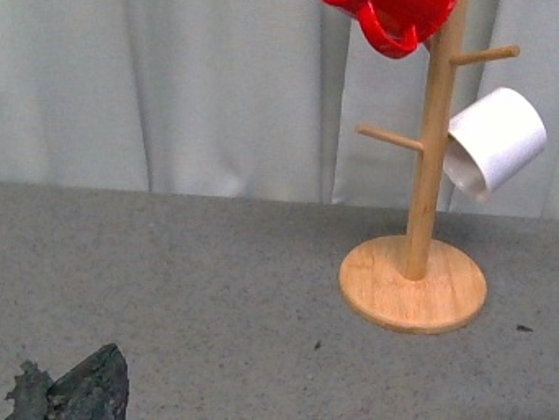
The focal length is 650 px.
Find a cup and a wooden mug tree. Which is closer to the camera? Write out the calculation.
Cup: at (496, 134), depth ≈ 50.0 cm
Wooden mug tree: at (409, 281), depth ≈ 57.6 cm
Depths: 50.0 < 57.6
Closer: cup
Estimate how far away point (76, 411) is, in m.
0.082
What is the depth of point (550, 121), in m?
0.635
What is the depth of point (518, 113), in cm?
50.6
